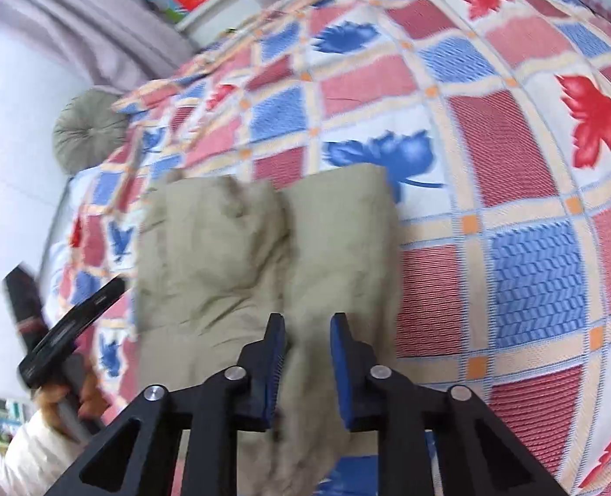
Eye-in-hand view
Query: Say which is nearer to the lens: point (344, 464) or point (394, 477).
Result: point (394, 477)
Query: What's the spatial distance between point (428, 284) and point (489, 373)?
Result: approx. 0.101 meters
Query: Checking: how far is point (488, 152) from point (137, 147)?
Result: approx. 0.790 meters
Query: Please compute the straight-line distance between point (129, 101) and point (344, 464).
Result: approx. 1.073 meters
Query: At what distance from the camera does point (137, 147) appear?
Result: approx. 0.610 meters
